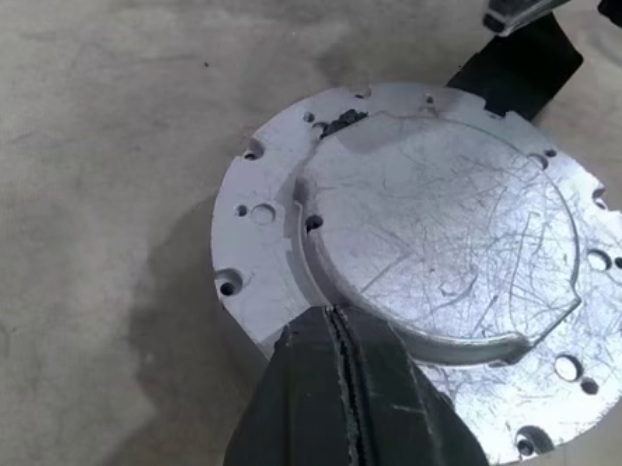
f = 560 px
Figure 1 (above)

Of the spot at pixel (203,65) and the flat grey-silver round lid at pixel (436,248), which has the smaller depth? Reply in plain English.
The flat grey-silver round lid at pixel (436,248).

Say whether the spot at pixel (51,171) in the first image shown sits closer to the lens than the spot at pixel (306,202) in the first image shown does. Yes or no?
no

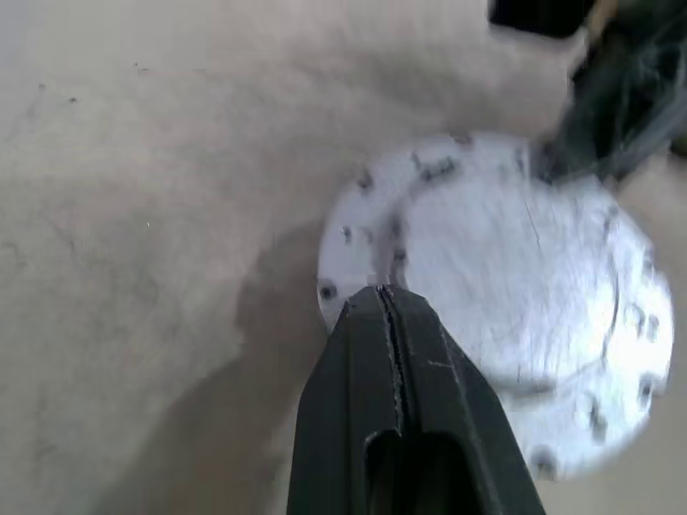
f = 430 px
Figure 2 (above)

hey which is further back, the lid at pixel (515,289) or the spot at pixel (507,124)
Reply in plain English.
The spot at pixel (507,124) lies farther out.

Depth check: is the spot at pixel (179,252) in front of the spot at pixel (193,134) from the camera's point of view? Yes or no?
yes

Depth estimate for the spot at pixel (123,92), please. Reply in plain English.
It's roughly 164 millimetres from the lens.

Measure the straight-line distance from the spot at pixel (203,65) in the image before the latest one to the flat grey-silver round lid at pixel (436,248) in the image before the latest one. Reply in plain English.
About 111 millimetres apart.

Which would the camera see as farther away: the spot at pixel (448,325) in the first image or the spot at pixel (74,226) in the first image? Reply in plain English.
The spot at pixel (74,226) in the first image, it's more distant.

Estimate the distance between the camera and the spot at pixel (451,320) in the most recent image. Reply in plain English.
I'd say 103 millimetres.

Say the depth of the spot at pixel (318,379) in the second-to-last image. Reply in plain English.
Approximately 71 millimetres.

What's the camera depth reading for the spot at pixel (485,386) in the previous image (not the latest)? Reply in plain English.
Close to 100 millimetres.

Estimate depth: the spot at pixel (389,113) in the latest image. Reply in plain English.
Around 190 millimetres.

